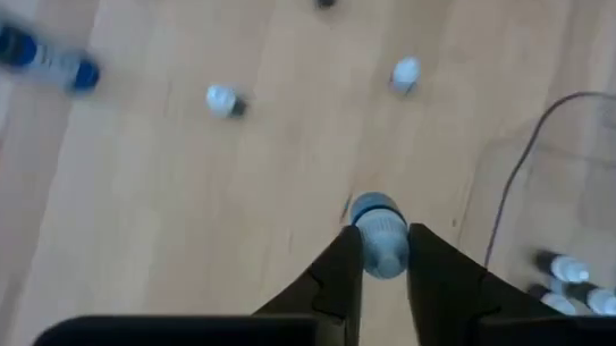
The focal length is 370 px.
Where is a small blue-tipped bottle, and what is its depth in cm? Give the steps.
Location: (61, 65)
Edges: (33, 73), (45, 42)
Size in pixels = sqrt((45 - 33)**2 + (73 - 42)**2) = 33 px
Real size ~ 2.3 cm
Distance = focal length * real size / size in pixels = 370 * 2.3 / 33 = 25.8 cm
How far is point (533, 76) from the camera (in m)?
0.299
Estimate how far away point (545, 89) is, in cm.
29.9
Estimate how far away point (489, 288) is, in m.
0.068
